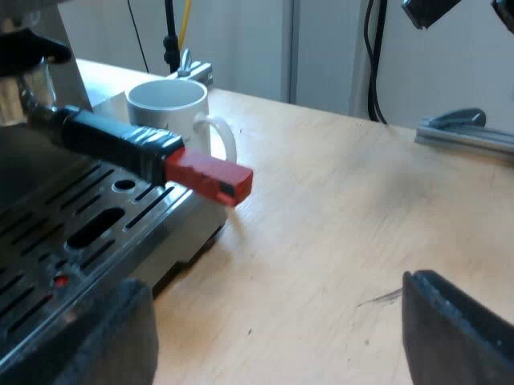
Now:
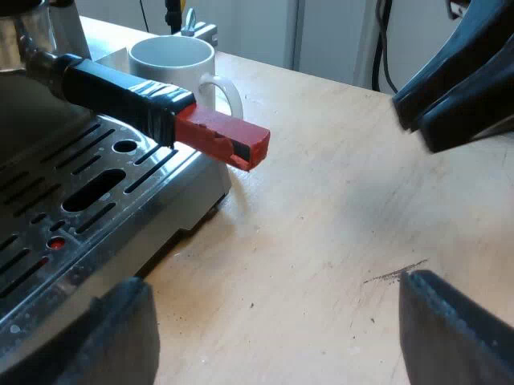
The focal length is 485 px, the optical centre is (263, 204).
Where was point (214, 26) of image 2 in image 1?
[208, 64]
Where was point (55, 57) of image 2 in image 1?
[54, 110]
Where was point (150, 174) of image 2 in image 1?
[148, 210]
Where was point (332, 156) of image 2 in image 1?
[324, 184]
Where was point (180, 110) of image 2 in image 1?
[169, 154]
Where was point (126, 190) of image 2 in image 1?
[125, 227]
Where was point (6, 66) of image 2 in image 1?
[9, 120]
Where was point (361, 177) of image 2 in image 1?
[352, 203]
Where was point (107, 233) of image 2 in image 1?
[108, 269]
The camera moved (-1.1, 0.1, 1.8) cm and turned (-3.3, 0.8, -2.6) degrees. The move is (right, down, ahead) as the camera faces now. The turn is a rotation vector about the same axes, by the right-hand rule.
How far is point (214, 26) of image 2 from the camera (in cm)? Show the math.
Same point in image 1: (208, 64)
Lens distortion: small
With the camera's turn undone = (208, 64) rotated by (3.3, -0.8, 2.6) degrees = (207, 30)
Disparity in x = 207 - 214 = -7 px, too small to triangulate
Depth: about 70.8 cm
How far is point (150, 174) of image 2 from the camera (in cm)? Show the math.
Same point in image 1: (148, 210)
Lens distortion: small
With the camera's turn undone = (148, 210) rotated by (3.3, -0.8, 2.6) degrees = (141, 177)
Disparity in x = 141 - 150 = -9 px, too small to triangulate
Depth: about 37.5 cm
